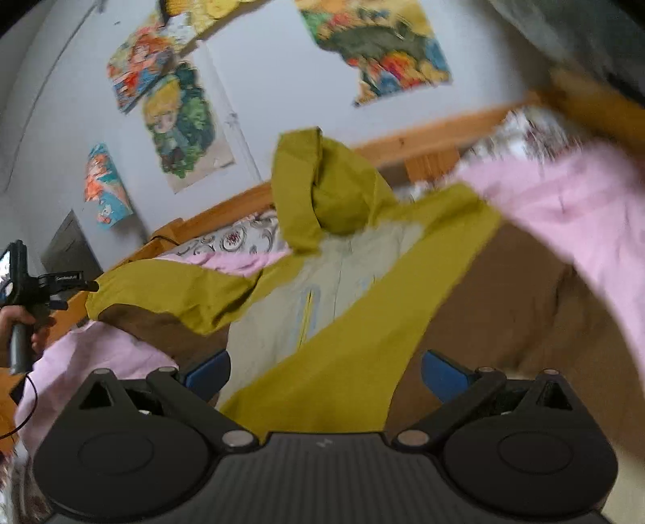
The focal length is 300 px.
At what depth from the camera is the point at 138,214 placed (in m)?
0.887

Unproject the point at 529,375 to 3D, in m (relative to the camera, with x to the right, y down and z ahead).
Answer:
(0.158, 0.075, 0.184)

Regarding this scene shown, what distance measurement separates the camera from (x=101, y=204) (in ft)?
2.338

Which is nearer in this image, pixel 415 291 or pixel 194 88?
pixel 415 291

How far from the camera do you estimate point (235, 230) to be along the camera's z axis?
67.5cm

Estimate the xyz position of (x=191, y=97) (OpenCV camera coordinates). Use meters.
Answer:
(-0.371, -0.503, 0.647)

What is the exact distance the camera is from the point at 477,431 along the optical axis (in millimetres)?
53

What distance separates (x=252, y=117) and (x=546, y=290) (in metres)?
0.717

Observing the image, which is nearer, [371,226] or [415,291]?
[415,291]

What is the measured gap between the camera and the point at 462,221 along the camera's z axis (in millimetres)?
371

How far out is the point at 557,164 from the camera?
0.287m

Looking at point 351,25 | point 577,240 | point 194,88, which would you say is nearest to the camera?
point 577,240

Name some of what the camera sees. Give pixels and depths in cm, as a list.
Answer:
- olive-yellow hooded jacket [335,323]: 35.7 cm
- pink blanket [573,210]: 26.4 cm

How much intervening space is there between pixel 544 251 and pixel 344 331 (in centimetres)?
23.2

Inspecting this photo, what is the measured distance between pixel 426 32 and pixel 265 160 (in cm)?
50.9

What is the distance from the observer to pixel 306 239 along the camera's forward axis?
21.03 inches

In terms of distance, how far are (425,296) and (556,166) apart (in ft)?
0.848

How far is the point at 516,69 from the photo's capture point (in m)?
0.438
